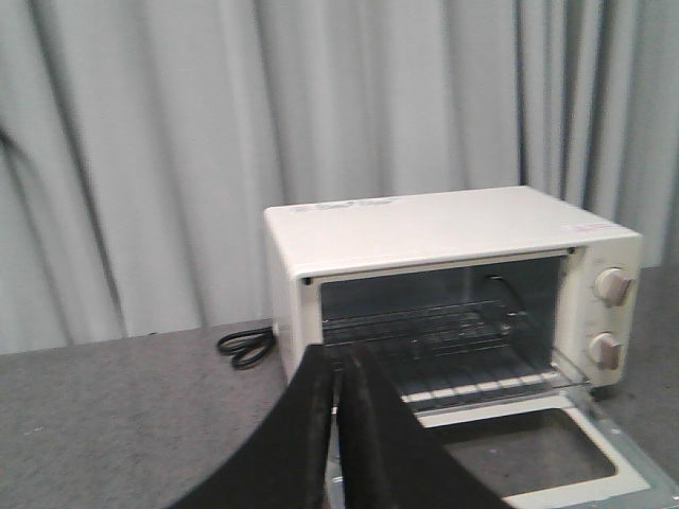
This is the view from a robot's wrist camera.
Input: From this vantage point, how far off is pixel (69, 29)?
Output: 61.0cm
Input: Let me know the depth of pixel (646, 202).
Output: 92.4cm
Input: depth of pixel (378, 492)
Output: 6.3cm
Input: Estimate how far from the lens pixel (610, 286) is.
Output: 50.9cm
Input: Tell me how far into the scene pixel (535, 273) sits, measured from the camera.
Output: 59.1cm
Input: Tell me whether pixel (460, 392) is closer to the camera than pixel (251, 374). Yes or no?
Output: Yes
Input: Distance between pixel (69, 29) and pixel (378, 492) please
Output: 68.7cm
